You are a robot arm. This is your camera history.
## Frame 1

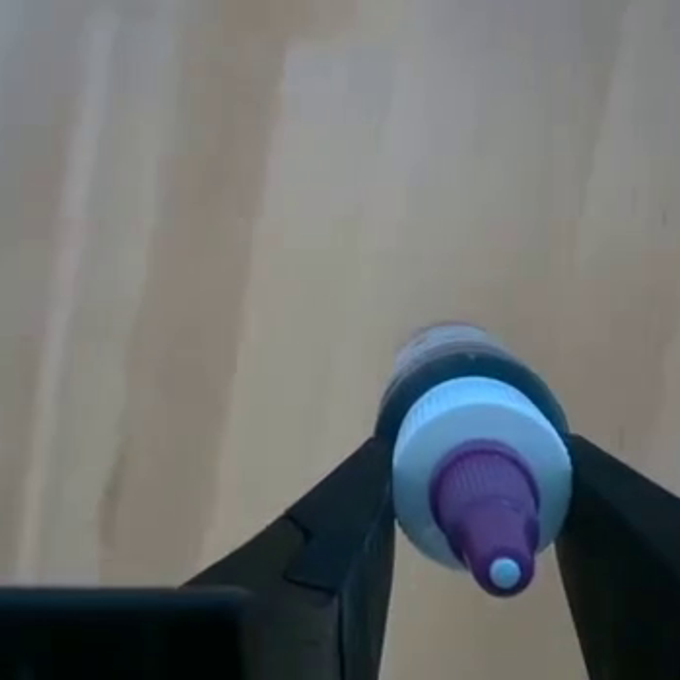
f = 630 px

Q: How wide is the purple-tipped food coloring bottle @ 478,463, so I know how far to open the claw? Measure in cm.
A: 3.6cm or so.
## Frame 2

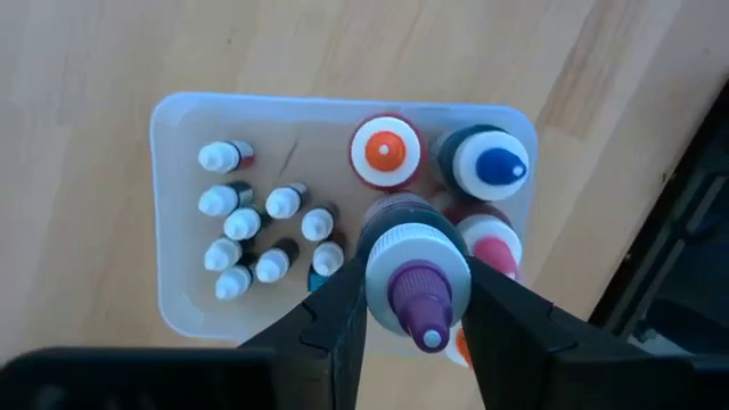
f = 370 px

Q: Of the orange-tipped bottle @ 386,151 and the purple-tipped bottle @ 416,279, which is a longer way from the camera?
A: It's the orange-tipped bottle.
